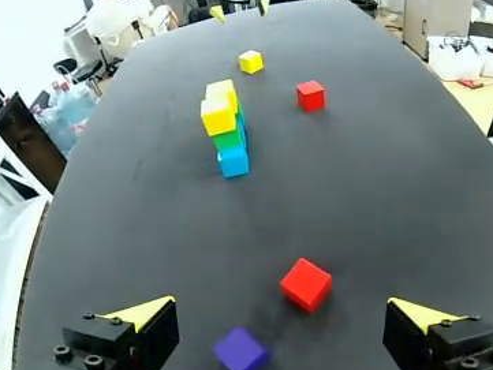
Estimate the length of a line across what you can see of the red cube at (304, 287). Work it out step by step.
Physical span ≈ 3.6 cm
Endpoints: (294, 303), (318, 267)
Span in pixels = √((318 − 294)² + (303 − 267)²) = 43 px
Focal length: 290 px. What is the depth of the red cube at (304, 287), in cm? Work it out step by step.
Depth = focal length × physical span ÷ span in pixels = 290 × 3.6 ÷ 43 = 24.3 cm
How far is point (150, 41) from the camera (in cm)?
73.7
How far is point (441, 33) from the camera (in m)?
1.645
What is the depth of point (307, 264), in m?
0.234
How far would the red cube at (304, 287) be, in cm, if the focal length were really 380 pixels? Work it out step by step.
Depth = focal length × physical span ÷ span in pixels = 380 × 3.6 ÷ 43 = 31.8 cm
